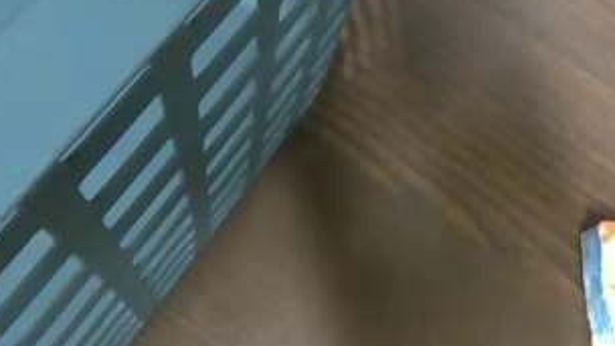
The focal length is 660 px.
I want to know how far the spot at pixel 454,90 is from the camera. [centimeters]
40.3 cm
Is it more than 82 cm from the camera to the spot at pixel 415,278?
No
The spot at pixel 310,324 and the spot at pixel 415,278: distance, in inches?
2.5 in
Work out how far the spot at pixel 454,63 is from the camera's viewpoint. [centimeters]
41.0 cm
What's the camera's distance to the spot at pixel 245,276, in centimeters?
35.6 cm
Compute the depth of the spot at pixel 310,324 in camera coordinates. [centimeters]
34.7 cm
